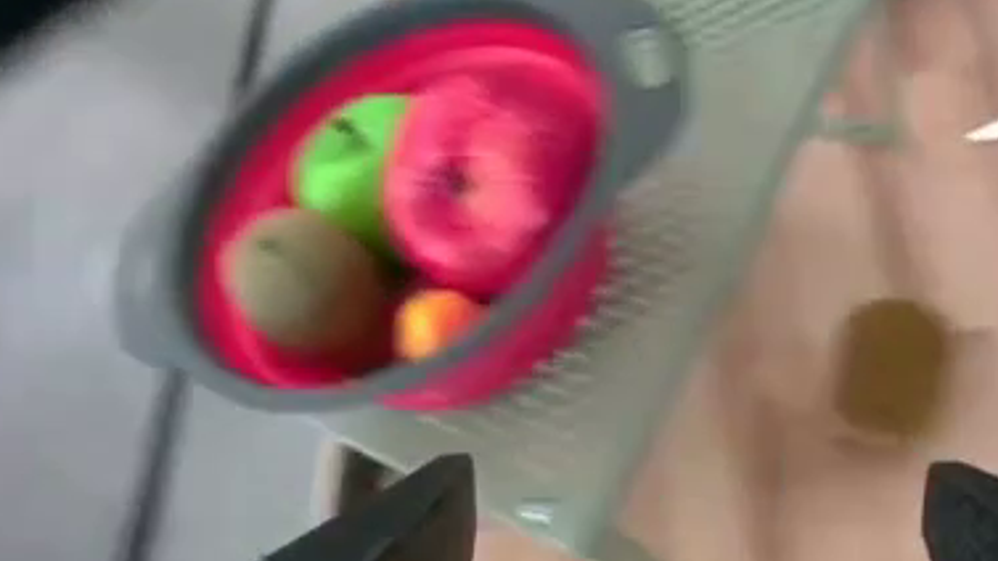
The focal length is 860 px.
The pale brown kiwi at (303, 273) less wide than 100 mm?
yes
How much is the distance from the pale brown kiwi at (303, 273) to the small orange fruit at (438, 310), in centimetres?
about 5.3 cm
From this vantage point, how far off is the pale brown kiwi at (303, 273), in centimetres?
about 30.4 cm
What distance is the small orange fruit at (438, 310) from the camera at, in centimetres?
about 29.5 cm
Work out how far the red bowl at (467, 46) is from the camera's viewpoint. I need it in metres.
about 0.374 m
